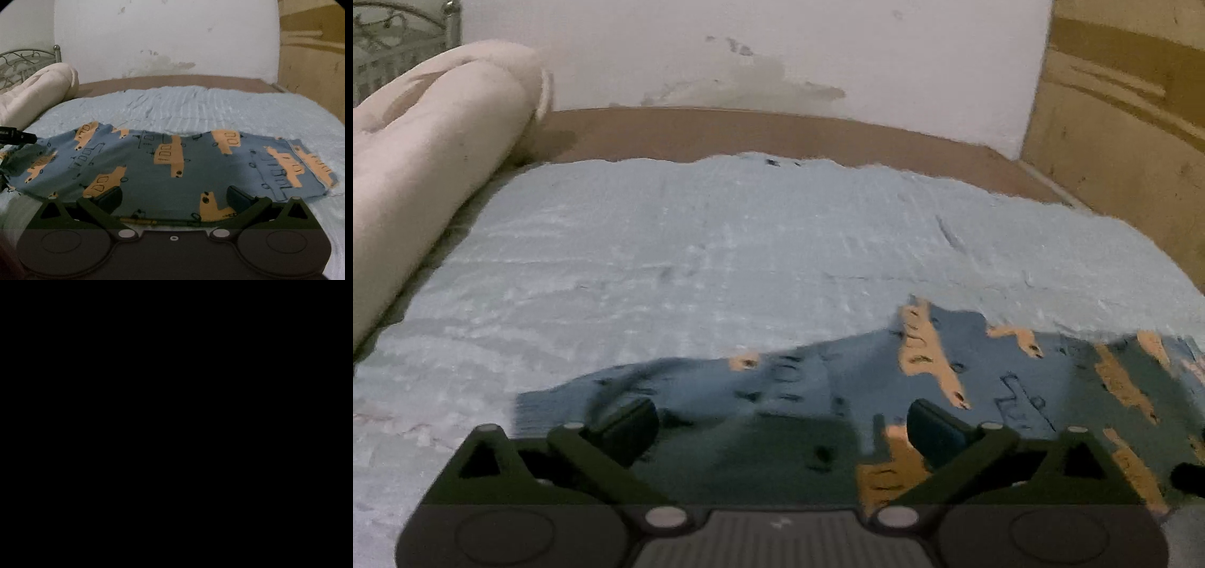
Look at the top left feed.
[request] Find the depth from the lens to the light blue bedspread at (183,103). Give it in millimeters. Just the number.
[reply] 436
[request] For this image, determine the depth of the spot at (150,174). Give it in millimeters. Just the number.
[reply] 201
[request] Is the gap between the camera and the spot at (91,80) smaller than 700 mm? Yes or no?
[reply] no
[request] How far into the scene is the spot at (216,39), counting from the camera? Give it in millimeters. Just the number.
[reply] 1085
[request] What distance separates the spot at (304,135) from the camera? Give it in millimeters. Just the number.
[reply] 273
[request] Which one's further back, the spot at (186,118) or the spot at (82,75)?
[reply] spot at (82,75)
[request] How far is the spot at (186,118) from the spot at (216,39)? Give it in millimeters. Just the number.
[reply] 1158
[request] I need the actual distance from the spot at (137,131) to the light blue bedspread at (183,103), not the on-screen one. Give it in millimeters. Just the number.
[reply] 185
